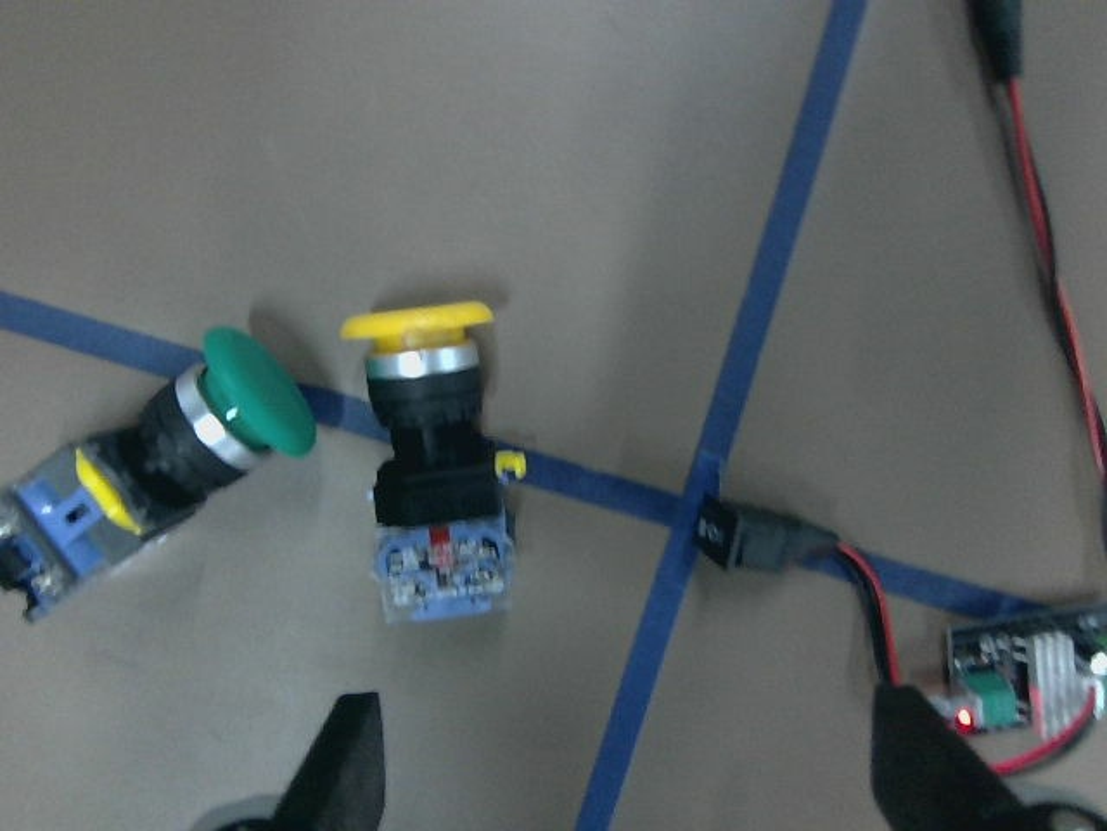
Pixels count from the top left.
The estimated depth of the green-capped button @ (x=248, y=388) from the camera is 196 mm.
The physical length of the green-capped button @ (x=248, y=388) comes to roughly 38 mm.
